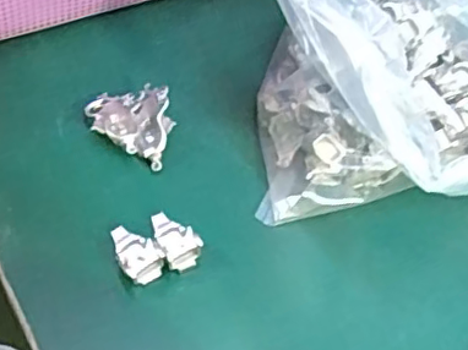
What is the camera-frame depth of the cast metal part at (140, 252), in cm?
31.6
